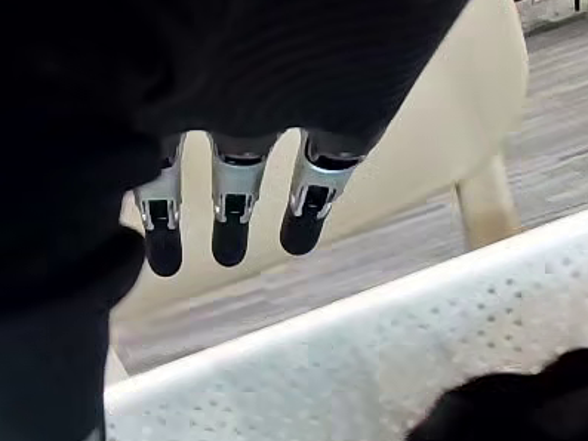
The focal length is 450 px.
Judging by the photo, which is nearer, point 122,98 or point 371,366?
point 122,98

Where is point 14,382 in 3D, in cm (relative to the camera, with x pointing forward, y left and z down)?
(4.7, 3.3, 1.9)

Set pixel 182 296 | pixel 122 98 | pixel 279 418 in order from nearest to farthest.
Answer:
pixel 122 98 < pixel 279 418 < pixel 182 296

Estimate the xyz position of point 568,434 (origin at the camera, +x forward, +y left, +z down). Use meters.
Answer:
(0.187, -0.110, 0.087)

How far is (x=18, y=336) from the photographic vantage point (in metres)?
0.04

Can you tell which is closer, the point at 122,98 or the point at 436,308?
the point at 122,98

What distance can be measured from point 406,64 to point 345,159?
0.143 ft

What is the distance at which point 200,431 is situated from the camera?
0.19 m

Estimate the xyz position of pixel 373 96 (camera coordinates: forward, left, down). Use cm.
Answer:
(7.5, -1.2, -1.8)

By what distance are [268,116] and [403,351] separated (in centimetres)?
16.2

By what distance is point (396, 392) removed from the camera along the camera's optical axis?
205 mm

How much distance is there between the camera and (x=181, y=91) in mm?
55

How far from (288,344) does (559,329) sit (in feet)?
0.39

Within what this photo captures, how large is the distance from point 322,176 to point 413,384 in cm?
12.7

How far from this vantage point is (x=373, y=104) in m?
0.08

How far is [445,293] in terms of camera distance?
0.20 meters

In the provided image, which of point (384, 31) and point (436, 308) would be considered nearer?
point (384, 31)

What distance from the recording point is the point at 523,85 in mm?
250

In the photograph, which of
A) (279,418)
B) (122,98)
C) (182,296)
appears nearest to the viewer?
(122,98)

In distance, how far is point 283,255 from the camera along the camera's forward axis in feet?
0.88

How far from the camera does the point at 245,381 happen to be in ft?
0.62

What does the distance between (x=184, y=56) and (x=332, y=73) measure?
0.073ft
